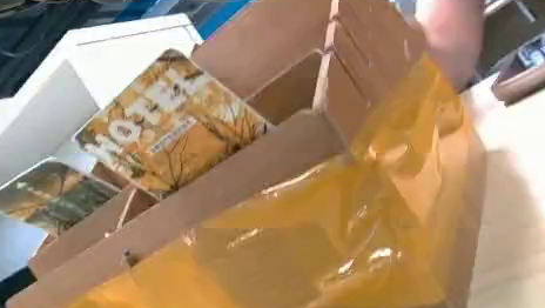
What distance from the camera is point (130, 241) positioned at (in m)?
0.187

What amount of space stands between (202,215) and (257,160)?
31mm

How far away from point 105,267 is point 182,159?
0.224 ft

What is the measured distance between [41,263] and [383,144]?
0.187 m

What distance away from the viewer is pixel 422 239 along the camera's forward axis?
5.65 inches

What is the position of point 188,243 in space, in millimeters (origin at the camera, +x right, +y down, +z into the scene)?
(-29, 31, 174)

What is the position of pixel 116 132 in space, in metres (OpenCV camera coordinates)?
(-0.048, -0.007, 0.151)

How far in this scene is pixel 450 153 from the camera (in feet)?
0.671

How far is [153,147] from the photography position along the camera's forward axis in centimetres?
15.7

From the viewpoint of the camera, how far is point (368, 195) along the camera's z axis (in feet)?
0.470

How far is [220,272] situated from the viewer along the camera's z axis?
0.566 ft

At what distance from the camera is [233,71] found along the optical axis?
0.277 metres

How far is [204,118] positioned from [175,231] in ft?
0.164

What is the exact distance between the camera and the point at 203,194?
0.547ft

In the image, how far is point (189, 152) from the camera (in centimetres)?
15.8

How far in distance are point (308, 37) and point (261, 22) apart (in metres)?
0.026

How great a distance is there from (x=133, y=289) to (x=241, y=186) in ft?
0.223

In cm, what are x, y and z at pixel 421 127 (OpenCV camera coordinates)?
(5.2, -1.0, 19.0)
